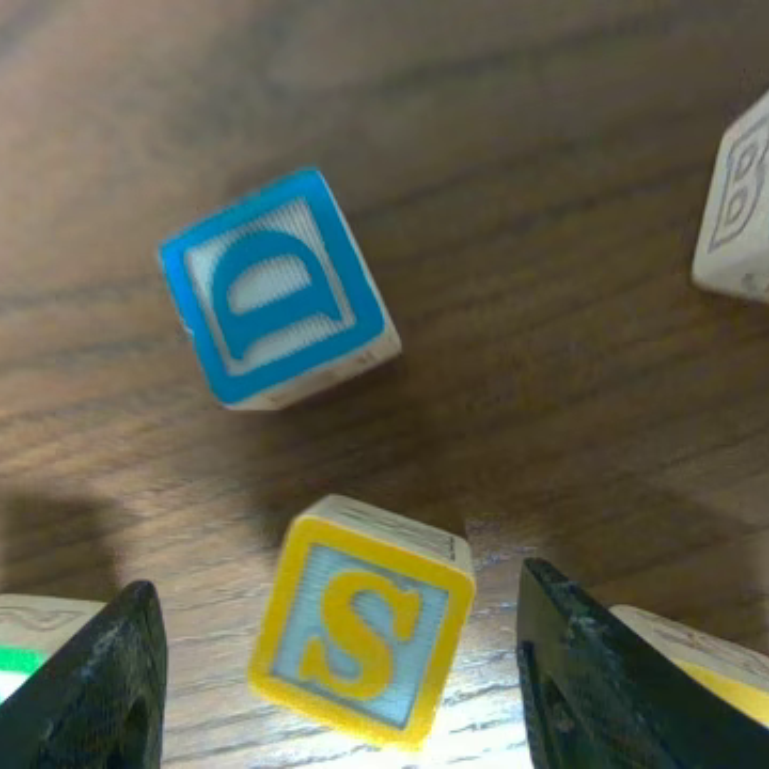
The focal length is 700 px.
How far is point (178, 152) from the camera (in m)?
0.149
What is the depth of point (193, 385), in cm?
14.5
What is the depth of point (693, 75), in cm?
13.1
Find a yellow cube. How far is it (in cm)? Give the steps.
Position in the image: (374, 588)
Endpoints: (273, 592), (453, 651)
Span in the image = √((453 − 273)² + (651 − 592)²) = 189 px
Physical span ≈ 2.9 cm
Depth = focal length × physical span / span in the image = 700 × 2.9 / 189 = 10.7 cm
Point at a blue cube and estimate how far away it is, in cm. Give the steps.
Position in the image: (270, 278)
Endpoints: (192, 334), (361, 257)
Span in the image = √((361 − 192)² + (334 − 257)²) = 186 px
Physical span ≈ 3.0 cm
Depth = focal length × physical span / span in the image = 700 × 3.0 / 186 = 11.3 cm
